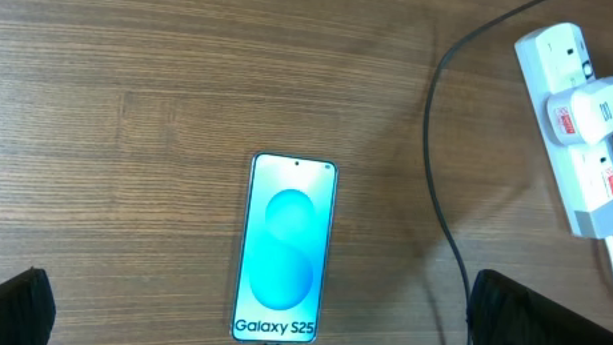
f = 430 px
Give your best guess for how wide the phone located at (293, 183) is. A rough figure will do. 0.07 m
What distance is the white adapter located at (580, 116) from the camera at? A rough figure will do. 0.36 m
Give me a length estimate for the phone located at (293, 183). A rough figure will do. 0.15 m
